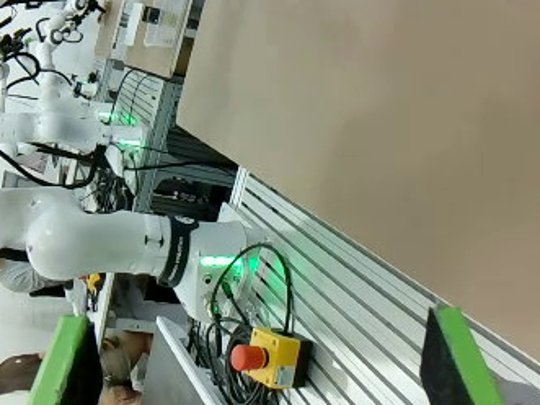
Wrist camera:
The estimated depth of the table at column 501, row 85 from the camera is forty centimetres.
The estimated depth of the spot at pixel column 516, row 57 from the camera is thirty-nine centimetres.
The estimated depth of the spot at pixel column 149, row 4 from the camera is two hundred twenty-four centimetres.
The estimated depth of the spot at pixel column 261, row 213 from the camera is one hundred five centimetres.
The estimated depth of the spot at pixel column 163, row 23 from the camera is one hundred ninety-nine centimetres.
